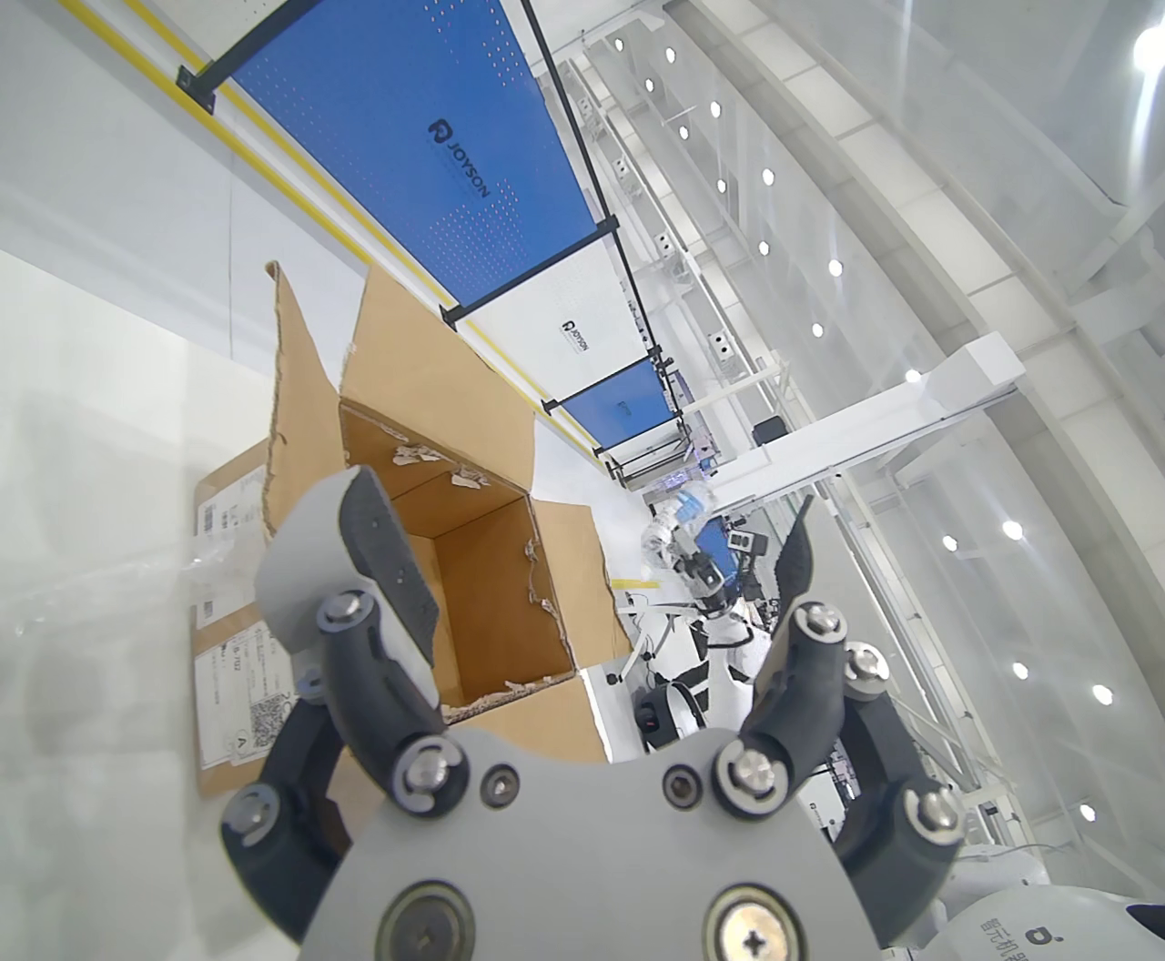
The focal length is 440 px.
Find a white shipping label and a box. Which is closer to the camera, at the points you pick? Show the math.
White shipping label: pixel (244, 685), depth ≈ 27.3 cm
Box: pixel (515, 571), depth ≈ 53.6 cm
Compare the depths: 27.3 < 53.6
Closer: white shipping label
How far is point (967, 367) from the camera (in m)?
5.40
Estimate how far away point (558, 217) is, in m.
2.28
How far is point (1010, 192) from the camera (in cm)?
508.9
